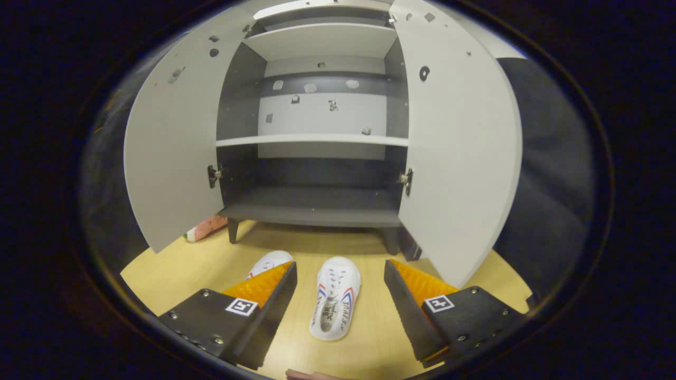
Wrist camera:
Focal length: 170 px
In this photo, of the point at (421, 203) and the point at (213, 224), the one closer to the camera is the point at (421, 203).
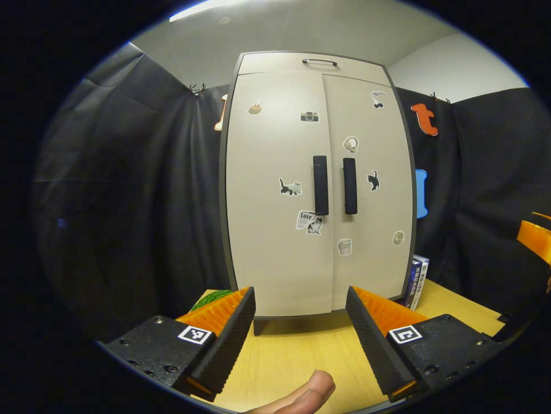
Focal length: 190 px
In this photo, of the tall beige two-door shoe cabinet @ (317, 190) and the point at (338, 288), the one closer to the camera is the tall beige two-door shoe cabinet @ (317, 190).
